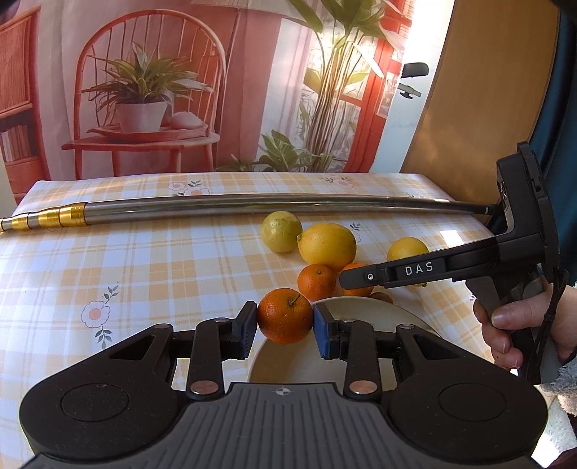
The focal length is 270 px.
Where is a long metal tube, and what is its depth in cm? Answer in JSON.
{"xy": [83, 214], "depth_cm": 26.4}
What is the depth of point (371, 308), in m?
0.242
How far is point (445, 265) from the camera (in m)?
0.150
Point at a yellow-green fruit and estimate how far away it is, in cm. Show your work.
Location: (329, 245)
Opposite edges: (298, 237), (356, 253)
Span in the image = √((356 − 298)² + (253 − 237)²) = 60 px
Physical span ≈ 6.4 cm
Depth = focal length × physical span ÷ span in the image = 270 × 6.4 ÷ 60 = 28.8 cm
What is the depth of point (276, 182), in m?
0.451
